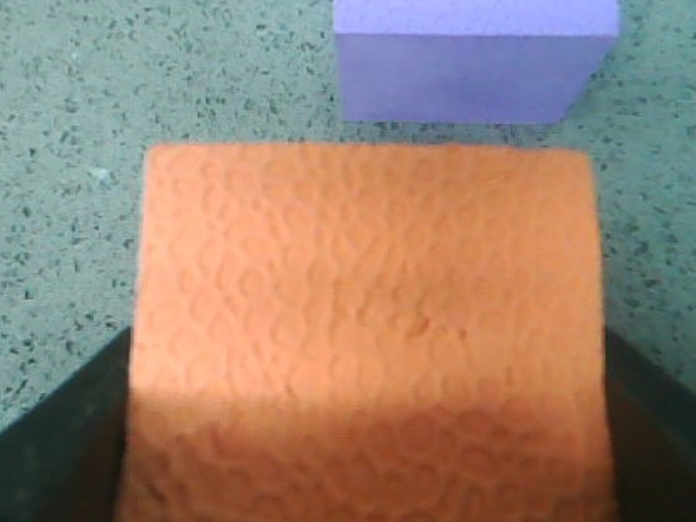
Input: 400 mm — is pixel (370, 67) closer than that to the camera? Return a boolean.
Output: True
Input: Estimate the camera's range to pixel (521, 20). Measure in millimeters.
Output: Pixel (521, 20) sits about 168 mm away.
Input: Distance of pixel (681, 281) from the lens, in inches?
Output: 8.6 in.
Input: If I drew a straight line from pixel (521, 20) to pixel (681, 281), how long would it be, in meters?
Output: Roughly 0.091 m in a straight line.
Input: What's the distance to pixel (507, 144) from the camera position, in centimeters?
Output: Looks like 22.6 cm.
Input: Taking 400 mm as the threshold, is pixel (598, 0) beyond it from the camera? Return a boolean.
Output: False
